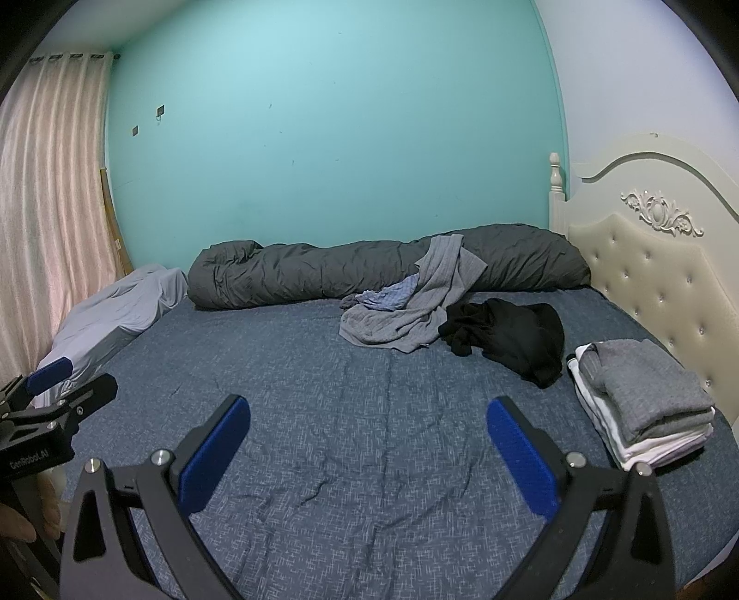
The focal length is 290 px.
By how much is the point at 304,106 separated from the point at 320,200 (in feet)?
1.62

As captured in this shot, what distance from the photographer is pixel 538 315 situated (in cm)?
68.5

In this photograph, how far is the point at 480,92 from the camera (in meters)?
0.97

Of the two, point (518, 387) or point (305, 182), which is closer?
point (518, 387)

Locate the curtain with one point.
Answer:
(51, 199)

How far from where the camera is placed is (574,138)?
881 mm

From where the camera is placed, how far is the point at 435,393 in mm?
614

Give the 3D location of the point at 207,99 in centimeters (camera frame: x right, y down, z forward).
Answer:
(-85.1, -114.2, 99.2)

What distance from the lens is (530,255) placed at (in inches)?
36.85

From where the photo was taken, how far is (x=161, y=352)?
33.38 inches

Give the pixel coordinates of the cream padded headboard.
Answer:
(656, 268)

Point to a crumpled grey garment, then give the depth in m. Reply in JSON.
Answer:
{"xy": [407, 314], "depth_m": 0.917}

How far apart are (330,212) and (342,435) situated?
1063mm

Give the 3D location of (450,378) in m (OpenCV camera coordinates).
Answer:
(0.201, 0.154, 0.655)

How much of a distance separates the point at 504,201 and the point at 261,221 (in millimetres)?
1238

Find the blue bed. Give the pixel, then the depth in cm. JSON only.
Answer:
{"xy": [324, 393], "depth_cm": 64.7}

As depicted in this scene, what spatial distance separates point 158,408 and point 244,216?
1.05 m

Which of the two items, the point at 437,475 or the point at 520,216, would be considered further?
the point at 520,216

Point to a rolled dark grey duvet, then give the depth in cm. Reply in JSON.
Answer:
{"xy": [384, 263], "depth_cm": 109.1}

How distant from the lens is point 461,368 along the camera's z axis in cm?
68.4

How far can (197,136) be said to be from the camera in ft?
3.57

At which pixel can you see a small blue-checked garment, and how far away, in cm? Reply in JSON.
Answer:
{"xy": [393, 296], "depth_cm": 99.6}

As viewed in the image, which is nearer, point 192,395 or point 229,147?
point 192,395
